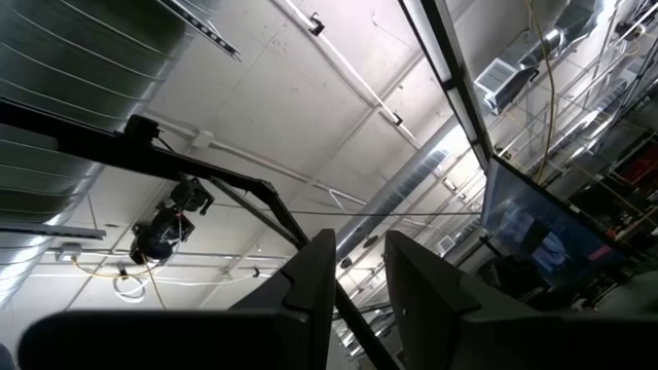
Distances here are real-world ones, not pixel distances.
Operator: Point (318, 315) from point (448, 88), distance? A rough figure will do.
Robot: 2.5 m
Operator: Point (73, 230) from point (580, 267), distance? A rough figure will do.
Robot: 2.2 m
Operator: Point (225, 191) from point (286, 165), distance? A rough figure will do.
Robot: 2.3 m
Operator: Point (81, 104) or point (448, 88): which one is nearer the camera?
Robot: point (81, 104)
